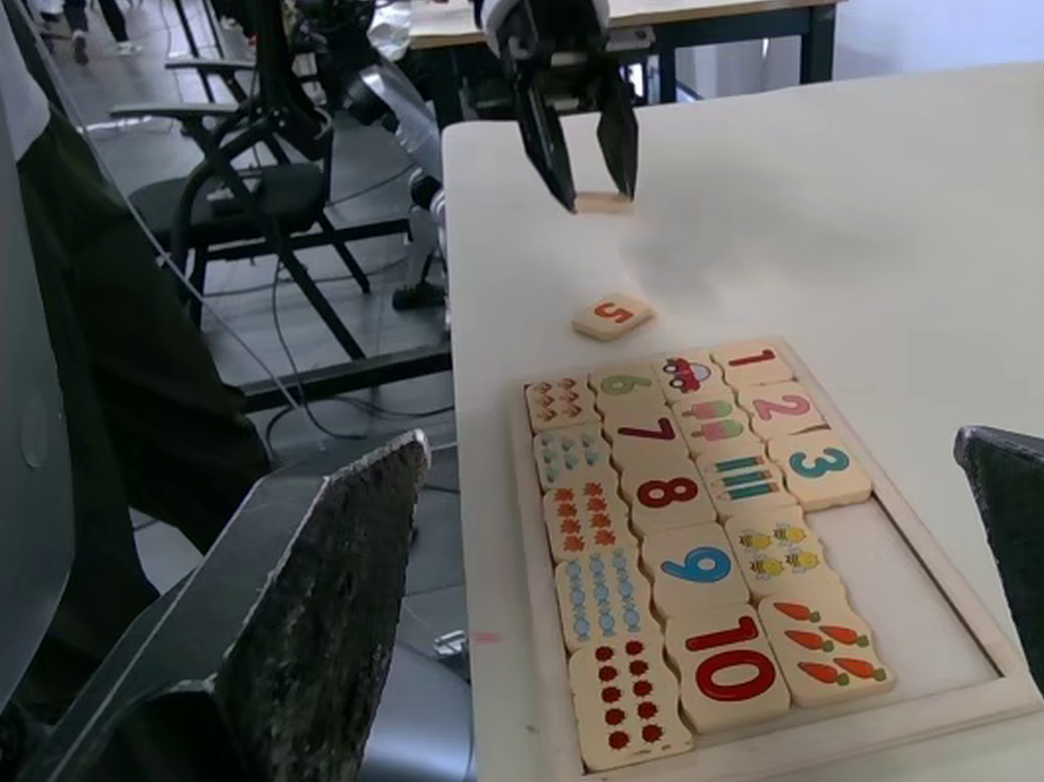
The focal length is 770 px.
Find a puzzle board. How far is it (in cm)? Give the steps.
Pixel: (733, 536)
Endpoints: (531, 605), (915, 517)
Span in pixels = √((915 - 531)² + (605 - 517)²) = 394 px
Actual span ≈ 12.9 cm
Distance from the camera = focal length · actual span / span in pixels = 770 · 12.9 / 394 = 25.2 cm
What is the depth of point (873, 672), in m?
0.20
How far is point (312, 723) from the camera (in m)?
0.07
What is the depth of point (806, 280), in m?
0.41
